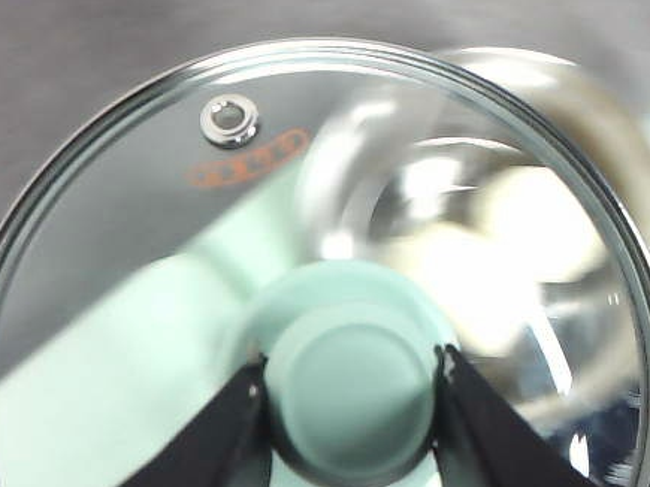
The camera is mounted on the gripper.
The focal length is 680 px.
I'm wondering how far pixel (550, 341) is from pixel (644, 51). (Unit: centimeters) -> 34.6 cm
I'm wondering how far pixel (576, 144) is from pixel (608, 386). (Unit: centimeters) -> 5.9 cm
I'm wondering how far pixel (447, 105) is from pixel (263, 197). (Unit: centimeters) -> 5.6 cm
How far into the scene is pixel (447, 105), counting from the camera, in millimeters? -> 168 mm
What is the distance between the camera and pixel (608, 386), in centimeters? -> 16.3 cm
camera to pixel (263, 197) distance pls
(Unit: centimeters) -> 18.7 cm
